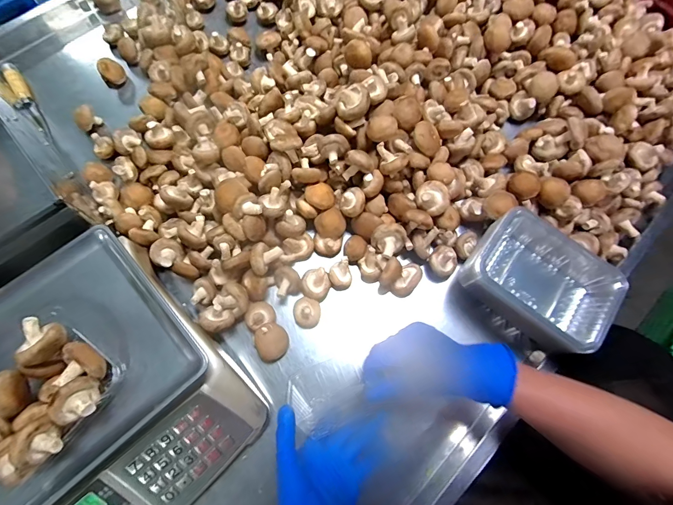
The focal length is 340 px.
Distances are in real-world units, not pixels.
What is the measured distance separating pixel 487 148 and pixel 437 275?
26.2 cm

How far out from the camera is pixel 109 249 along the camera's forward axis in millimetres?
446

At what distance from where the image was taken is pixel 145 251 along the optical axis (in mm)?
528

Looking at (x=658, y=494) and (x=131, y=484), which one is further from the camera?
(x=131, y=484)

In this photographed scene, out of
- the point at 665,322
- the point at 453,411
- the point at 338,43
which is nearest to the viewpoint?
the point at 453,411

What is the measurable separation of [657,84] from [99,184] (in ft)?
3.431

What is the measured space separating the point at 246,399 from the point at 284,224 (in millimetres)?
253

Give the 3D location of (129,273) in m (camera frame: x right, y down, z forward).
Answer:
(-0.261, 0.027, 0.429)

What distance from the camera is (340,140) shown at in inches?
20.02

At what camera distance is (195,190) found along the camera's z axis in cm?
57.9

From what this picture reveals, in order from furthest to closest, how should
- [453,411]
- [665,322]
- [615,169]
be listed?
[665,322] → [615,169] → [453,411]

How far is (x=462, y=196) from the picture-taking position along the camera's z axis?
586 mm

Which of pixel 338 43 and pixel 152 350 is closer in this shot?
pixel 152 350

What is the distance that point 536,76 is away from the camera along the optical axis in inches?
25.12

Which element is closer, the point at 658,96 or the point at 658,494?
the point at 658,494

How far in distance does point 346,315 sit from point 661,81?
882mm

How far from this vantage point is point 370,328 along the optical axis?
1.015 meters

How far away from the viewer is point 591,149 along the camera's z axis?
0.609 metres

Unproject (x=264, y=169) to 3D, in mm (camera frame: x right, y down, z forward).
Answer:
(-110, -128, 527)

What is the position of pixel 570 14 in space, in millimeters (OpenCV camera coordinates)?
(470, -476, 691)

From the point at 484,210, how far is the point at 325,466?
43.2 cm

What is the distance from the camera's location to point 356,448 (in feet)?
1.420

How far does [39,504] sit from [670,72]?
4.106ft
